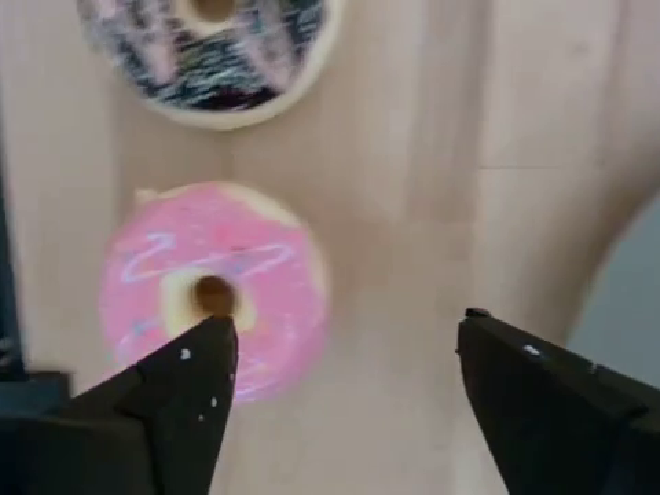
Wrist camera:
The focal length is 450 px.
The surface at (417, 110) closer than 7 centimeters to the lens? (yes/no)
no
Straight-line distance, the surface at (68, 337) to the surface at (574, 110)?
It comes to 22.3 centimeters.
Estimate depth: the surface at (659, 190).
Maybe 17.4 centimeters.
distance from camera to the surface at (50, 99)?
Close to 16.7 centimeters.
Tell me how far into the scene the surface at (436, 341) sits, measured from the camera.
It's roughly 18.6 centimeters from the lens.
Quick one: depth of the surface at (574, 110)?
16.9 centimeters, roughly.
